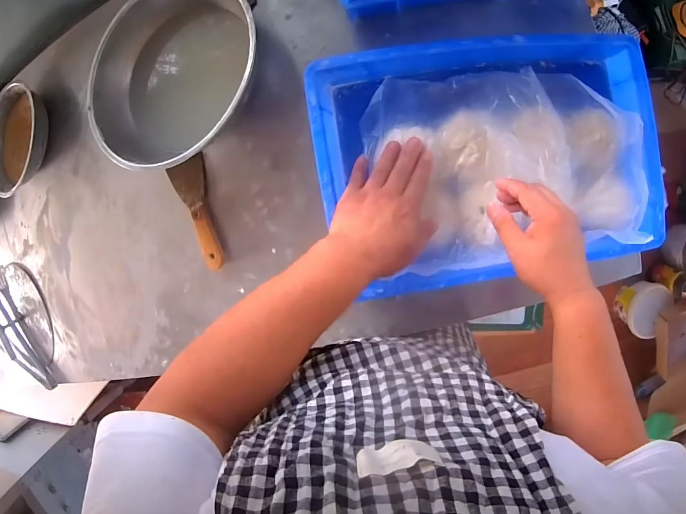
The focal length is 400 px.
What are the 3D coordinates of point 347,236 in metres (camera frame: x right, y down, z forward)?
(0.005, -0.020, 0.378)

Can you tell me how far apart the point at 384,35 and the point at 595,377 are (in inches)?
19.39

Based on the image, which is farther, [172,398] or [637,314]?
[637,314]

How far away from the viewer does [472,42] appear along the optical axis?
38.7cm

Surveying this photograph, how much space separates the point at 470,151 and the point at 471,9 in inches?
8.57

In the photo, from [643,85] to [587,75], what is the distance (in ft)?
0.34

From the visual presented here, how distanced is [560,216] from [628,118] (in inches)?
9.26

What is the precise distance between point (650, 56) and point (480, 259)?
3.692 ft

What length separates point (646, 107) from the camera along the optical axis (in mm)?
371

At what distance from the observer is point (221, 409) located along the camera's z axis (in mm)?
300

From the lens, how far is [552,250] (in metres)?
0.34

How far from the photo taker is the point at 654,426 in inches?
47.04

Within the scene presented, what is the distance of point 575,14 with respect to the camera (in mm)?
443

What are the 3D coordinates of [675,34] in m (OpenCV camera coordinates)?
(0.977, -0.695, 0.731)

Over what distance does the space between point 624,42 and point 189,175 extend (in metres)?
0.65

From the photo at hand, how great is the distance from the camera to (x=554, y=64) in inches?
17.68

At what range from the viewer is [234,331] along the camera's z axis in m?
0.32

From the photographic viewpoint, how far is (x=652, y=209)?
0.41 metres

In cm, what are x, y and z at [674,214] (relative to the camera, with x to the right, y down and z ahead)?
(139.4, -18.0, 123.6)
